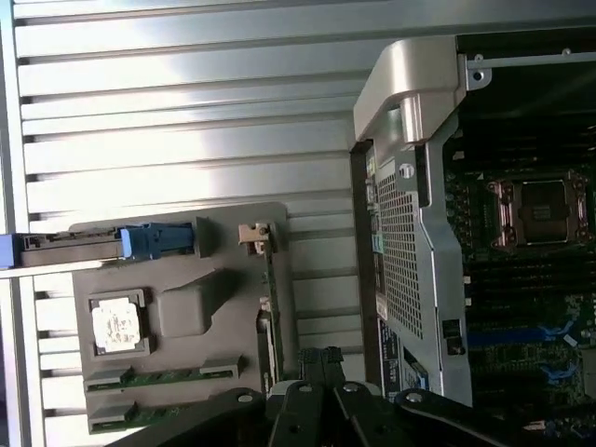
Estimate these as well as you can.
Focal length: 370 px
- the depth at the point at x=585, y=95? Tell me briefly.
- Depth: 30.3 centimetres.
- Distance, the point at x=340, y=220 to the point at x=477, y=265? Tell me briefly.
- ~13.8 centimetres
- how far away is the point at x=182, y=403 from the camera in this shot
Tell me briefly.
- I'd estimate 35.9 centimetres.
- Is the point at x=338, y=247 more than 20 centimetres from where the picture was taken?
- yes
- I want to know how far the point at x=477, y=265 is from the camera. Tell me briefly.
- It's roughly 35.1 centimetres from the lens.
- I want to know how far the point at x=182, y=403 is from the point at x=207, y=70. Tell me briefly.
- roughly 33.4 centimetres
